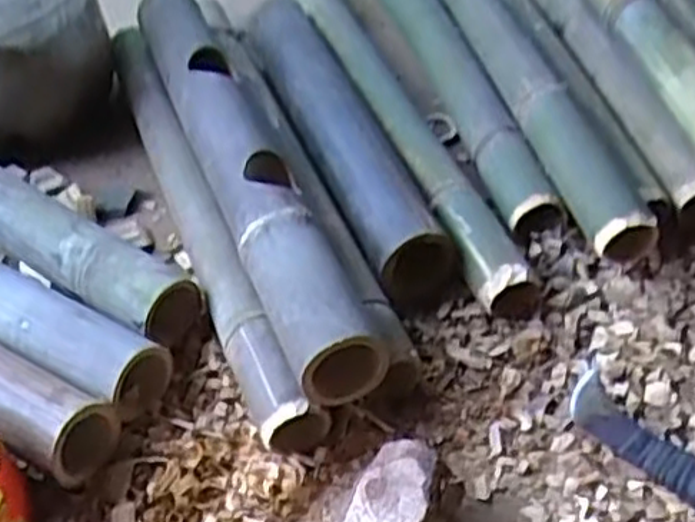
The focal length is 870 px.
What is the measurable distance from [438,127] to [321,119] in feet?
0.437

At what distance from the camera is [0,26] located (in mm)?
930

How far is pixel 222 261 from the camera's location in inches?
32.10

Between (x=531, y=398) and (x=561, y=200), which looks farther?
(x=561, y=200)

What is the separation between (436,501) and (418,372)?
0.138 meters

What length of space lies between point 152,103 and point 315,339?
0.462 metres

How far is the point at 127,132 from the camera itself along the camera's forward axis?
107.5 centimetres

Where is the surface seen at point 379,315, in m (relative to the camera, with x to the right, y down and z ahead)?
(0.028, 0.048, 0.748)

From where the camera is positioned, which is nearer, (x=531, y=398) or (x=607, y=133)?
(x=531, y=398)

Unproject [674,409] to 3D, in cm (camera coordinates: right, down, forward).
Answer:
(27.3, 12.4, 70.4)

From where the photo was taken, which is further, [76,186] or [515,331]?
[76,186]

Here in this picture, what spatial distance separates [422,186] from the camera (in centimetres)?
85.8

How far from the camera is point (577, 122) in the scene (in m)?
0.882

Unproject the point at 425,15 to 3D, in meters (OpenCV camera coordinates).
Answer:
(0.105, -0.315, 1.191)

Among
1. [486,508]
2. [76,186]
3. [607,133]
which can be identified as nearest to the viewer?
[486,508]

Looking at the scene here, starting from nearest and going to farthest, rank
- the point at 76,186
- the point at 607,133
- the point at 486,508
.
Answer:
the point at 486,508
the point at 607,133
the point at 76,186

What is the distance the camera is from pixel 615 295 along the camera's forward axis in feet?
2.596

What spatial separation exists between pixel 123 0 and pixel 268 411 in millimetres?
881

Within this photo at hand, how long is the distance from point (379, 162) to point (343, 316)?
0.233 metres

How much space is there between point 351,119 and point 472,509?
433 mm

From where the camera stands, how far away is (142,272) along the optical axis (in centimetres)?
80.6

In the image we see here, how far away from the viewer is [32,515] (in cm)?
70.4

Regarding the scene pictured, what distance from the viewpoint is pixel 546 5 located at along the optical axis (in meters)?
1.123
